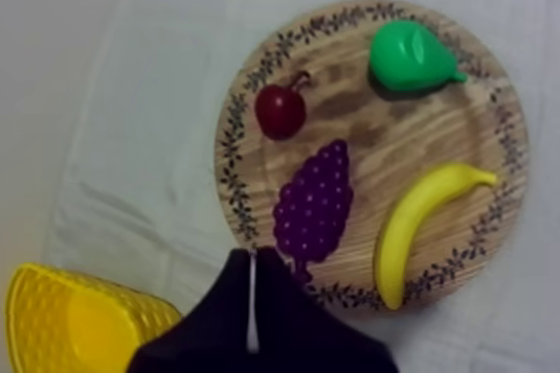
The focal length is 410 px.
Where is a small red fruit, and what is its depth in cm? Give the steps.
Position in the image: (280, 105)
Endpoints: (256, 102), (305, 107)
Size in the image = sqrt((305 - 256)**2 + (107 - 102)**2) = 49 px
Real size ~ 4.9 cm
Depth = focal length * real size / size in the image = 410 * 4.9 / 49 = 41.0 cm
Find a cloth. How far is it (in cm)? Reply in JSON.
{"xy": [142, 234], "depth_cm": 49.3}
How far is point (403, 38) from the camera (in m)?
0.322
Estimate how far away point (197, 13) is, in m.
0.485
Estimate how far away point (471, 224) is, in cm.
34.1
